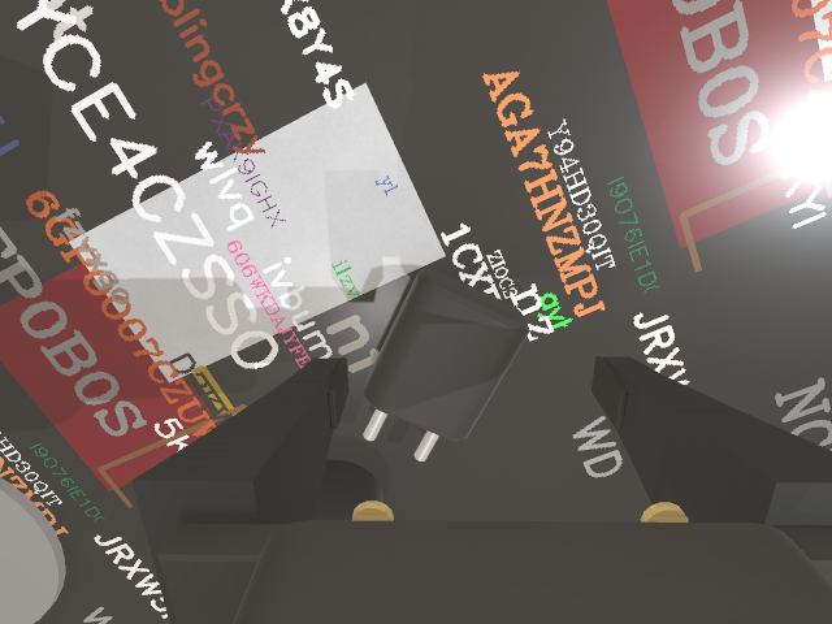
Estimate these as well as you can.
Centering the tool tip on the spot at (356, 173) calls for a sideways translation of 1.3 in left.
The arm's lateral step to align the jaws with the spot at (341, 63) is 1.4 in left.
Measured sideways from the fingers, the position of the spot at (798, 220) is 4.0 in right.
Judging by the wrist camera, the tool tip reaches alignment with the spot at (356, 173) by moving up.
